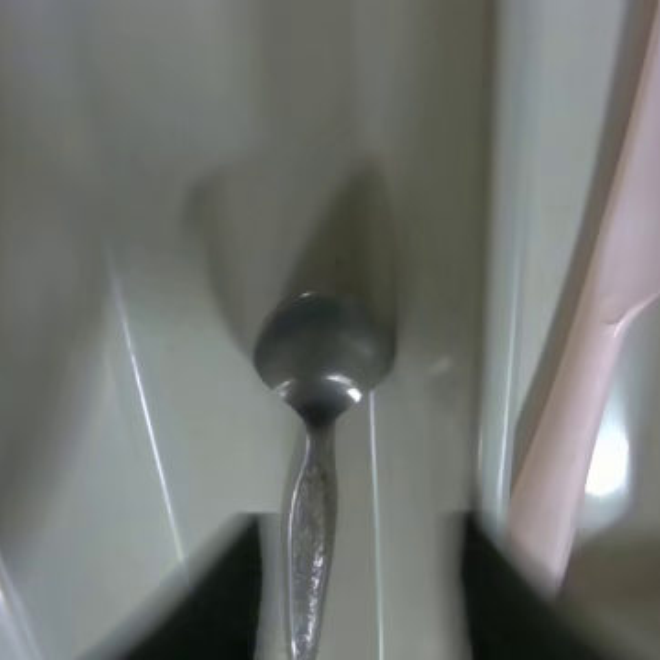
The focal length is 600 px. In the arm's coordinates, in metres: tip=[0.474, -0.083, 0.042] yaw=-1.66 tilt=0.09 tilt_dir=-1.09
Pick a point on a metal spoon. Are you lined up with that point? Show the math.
Metal spoon: at (321, 347)
Going straight down, the gripper lands at: (350, 422)
Gap right in the image ≈ -0.006 m
Gap up in the image ≈ 0.018 m
Image right, in the arm's axes = (cos(yaw), sin(yaw)) = (cos(-1.66), sin(-1.66)) = (-0.089, -0.996)
Image up, in the arm's axes = (-sin(yaw), cos(yaw)) = (0.996, -0.089)
Move = gap right × image right + gap up × image up = -0.006 × (-0.089, -0.996) + 0.018 × (0.996, -0.089) = (0.018, 0.004) m
Target = tip + move = (0.474, -0.083) + (0.018, 0.004) = (0.492, -0.079) m
Distance to move = √(0.018² + 0.004²) = 0.018 m
Lined up (within 0.02 m)? 0.018 < 0.02, so yes
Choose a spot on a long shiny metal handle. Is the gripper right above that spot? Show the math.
Long shiny metal handle: at (314, 492)
Going straight down, the gripper lands at: (350, 422)
Gap right in the image ≈ -0.009 m
Gap up in the image ≈ -0.026 m
Image right, in the arm's axes = (cos(yaw), sin(yaw)) = (cos(-1.66), sin(-1.66)) = (-0.089, -0.996)
Image up, in the arm's axes = (-sin(yaw), cos(yaw)) = (0.996, -0.089)
Move = gap right × image right + gap up × image up = -0.009 × (-0.089, -0.996) + (-0.026) × (0.996, -0.089) = (-0.025, 0.011) m
Target = tip + move = (0.474, -0.083) + (-0.025, 0.011) = (0.449, -0.072) m
Distance to move = √((-0.025)² + 0.011²) = 0.027 m
Lined up (within 0.02 m)? 0.027 ≥ 0.02, so no
